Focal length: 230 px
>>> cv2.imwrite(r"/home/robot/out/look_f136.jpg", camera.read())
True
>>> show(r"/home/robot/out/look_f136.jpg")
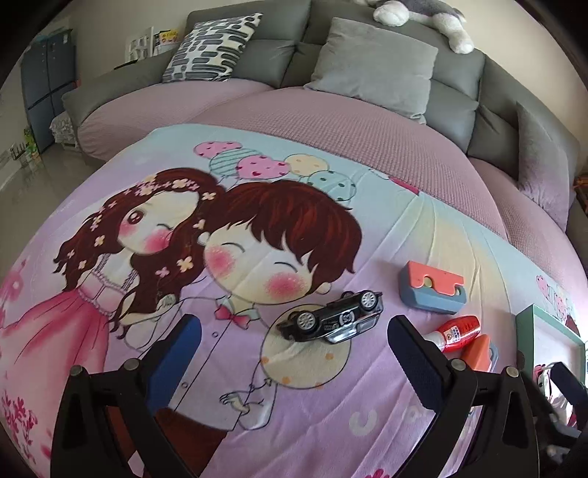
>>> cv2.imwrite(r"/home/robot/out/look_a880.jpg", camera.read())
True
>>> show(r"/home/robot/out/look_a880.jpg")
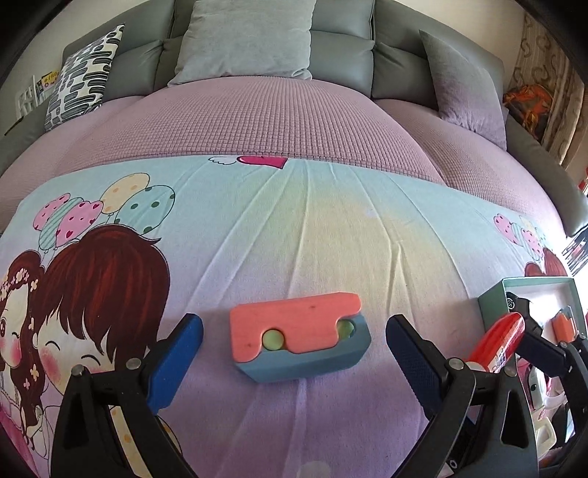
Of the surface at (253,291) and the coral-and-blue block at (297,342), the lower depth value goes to the coral-and-blue block at (297,342).
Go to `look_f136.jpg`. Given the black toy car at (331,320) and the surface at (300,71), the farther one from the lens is the surface at (300,71).
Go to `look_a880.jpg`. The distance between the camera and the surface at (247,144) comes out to 0.25 meters.
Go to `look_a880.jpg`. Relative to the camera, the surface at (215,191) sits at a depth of 0.18 meters.
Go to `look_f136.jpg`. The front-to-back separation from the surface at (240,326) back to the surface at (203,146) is 0.13 meters.
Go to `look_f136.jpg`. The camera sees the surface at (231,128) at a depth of 0.34 meters.
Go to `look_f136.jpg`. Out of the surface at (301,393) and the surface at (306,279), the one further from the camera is the surface at (306,279).
